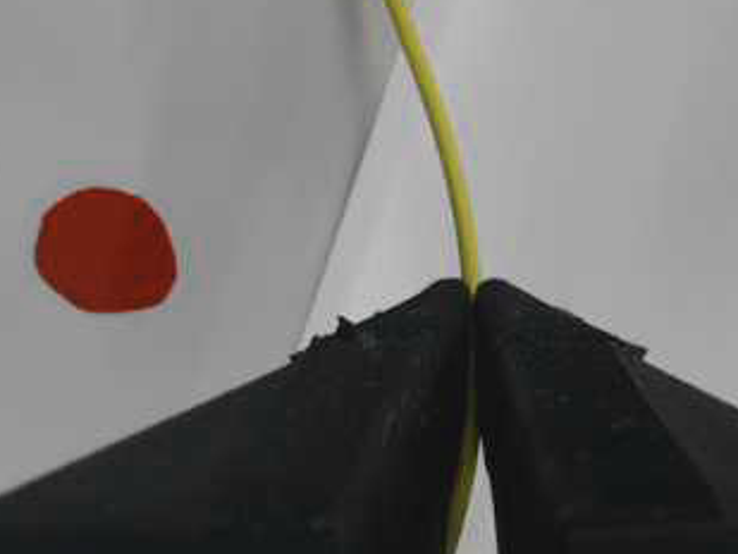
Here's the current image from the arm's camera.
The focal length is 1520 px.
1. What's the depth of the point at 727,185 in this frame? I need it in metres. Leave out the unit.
0.207
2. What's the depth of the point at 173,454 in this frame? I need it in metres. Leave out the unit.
0.092
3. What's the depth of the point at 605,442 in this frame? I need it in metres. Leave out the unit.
0.098
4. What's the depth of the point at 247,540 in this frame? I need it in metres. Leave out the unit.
0.075
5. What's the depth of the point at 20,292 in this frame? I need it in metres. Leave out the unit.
0.186
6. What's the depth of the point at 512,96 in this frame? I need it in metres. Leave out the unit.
0.202
